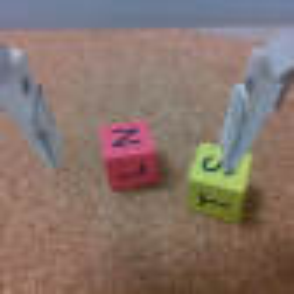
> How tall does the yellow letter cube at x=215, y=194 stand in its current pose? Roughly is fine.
0.04 m.
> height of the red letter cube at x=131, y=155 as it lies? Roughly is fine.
0.04 m.
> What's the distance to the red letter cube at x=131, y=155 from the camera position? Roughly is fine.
0.24 m.
